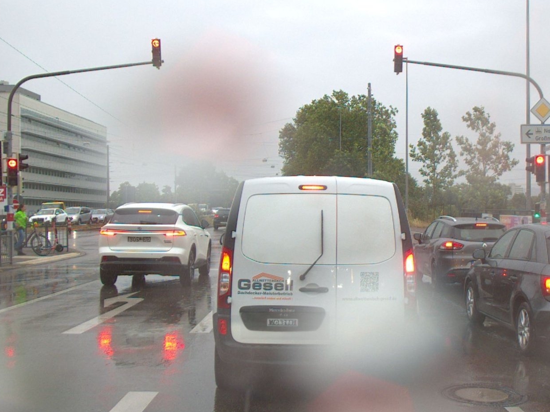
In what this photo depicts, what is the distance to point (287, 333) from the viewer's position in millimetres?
5710

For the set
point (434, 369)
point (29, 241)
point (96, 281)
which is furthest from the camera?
point (29, 241)

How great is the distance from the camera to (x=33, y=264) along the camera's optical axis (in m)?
20.8

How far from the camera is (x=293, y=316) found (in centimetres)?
570

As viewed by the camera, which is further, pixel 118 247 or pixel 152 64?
pixel 152 64

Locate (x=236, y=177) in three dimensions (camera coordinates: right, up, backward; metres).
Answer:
(-0.31, 0.21, -5.81)

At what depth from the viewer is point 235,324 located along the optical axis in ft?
19.0

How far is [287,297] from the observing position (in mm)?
5738

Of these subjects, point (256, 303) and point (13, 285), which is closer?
point (256, 303)

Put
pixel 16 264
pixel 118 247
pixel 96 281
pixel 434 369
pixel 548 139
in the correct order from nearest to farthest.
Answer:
pixel 434 369
pixel 118 247
pixel 96 281
pixel 16 264
pixel 548 139

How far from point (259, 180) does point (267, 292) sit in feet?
2.85

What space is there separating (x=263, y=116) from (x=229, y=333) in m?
1.68

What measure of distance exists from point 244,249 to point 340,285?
0.82 m

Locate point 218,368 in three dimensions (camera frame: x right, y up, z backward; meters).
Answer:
(-0.44, -1.22, -5.69)

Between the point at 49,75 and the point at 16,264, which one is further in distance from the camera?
the point at 49,75

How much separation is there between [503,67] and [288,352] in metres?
19.3

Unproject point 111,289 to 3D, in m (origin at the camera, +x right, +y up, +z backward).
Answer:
(-3.17, -1.55, -14.31)

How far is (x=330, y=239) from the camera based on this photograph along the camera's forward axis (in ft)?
18.8

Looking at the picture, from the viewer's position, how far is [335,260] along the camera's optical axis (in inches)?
225

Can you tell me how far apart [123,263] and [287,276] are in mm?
9129

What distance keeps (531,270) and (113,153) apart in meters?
9.47

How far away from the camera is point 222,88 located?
5795 millimetres

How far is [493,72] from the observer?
2274 centimetres
